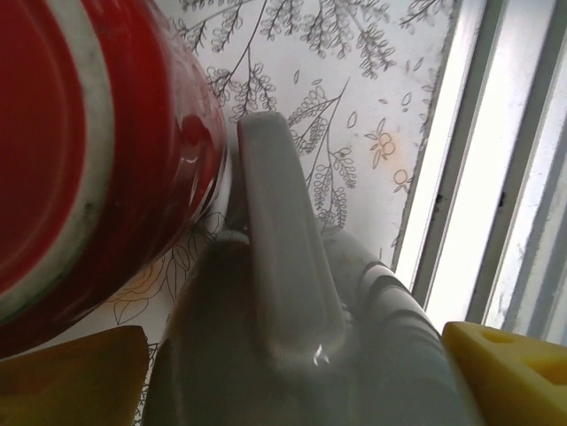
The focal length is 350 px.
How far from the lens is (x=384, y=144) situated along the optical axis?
13.9 cm

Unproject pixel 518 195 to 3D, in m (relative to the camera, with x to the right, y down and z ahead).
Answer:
(0.099, -0.008, 0.145)

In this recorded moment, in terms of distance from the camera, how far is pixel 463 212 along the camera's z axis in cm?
14.4

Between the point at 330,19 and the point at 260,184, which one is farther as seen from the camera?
the point at 330,19

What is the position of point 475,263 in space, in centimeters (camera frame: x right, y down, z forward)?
(8.1, 2.1, 14.7)

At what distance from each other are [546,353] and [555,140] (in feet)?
0.36

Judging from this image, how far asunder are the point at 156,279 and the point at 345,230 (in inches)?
3.14

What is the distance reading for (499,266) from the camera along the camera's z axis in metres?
0.15

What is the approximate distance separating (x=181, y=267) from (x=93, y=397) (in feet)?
0.23

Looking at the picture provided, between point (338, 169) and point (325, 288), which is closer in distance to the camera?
point (325, 288)

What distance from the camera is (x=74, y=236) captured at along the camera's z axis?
0.05m

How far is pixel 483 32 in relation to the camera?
0.444 feet

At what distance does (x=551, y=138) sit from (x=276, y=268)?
0.14 meters

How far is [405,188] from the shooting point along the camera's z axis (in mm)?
142

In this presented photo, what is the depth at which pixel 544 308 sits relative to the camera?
6.08 inches

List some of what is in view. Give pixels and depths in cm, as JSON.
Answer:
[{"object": "red mug", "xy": [80, 161], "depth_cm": 4.8}]

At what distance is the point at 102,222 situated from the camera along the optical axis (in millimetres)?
51
